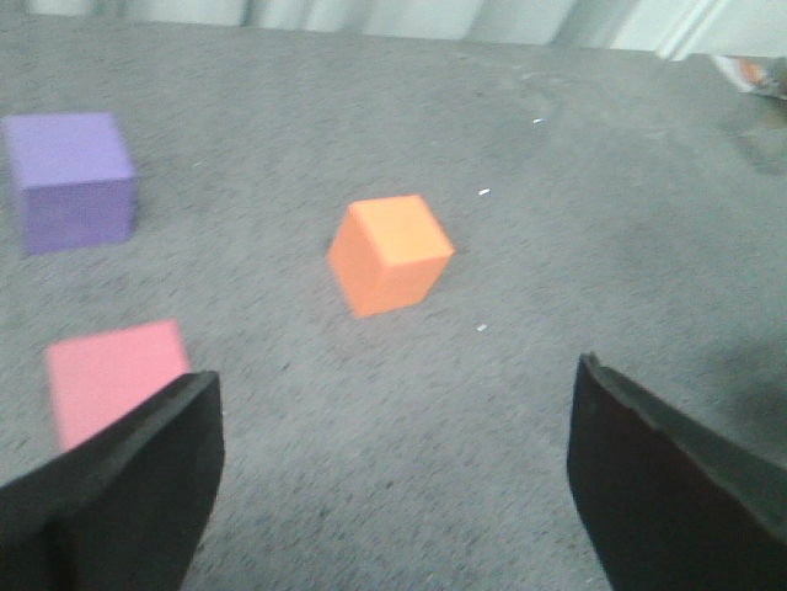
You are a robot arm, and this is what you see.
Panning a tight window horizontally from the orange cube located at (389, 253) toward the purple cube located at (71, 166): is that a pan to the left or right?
left

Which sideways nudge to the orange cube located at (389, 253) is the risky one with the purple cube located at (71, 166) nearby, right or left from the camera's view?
left

